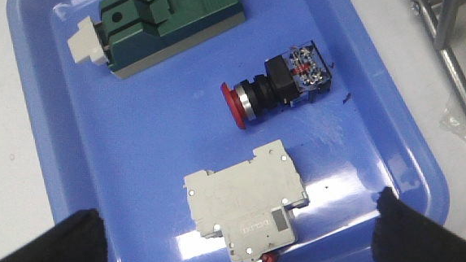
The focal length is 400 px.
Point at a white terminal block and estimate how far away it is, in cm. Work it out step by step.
Position in the image: (246, 200)
Edges: (196, 228), (304, 185)
Size in pixels = sqrt((304 - 196)^2 + (228 - 185)^2) = 116 px
Physical size ≈ 7.8 cm
Distance from the camera = focal length * physical size / size in pixels = 400 * 7.8 / 116 = 26.9 cm
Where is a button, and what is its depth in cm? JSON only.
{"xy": [275, 88], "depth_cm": 28.2}
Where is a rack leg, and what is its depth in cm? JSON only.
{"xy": [450, 55], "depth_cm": 27.6}
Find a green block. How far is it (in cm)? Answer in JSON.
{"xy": [161, 17], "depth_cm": 31.3}
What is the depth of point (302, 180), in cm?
29.2
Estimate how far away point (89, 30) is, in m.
0.312
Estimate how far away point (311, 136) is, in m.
0.299
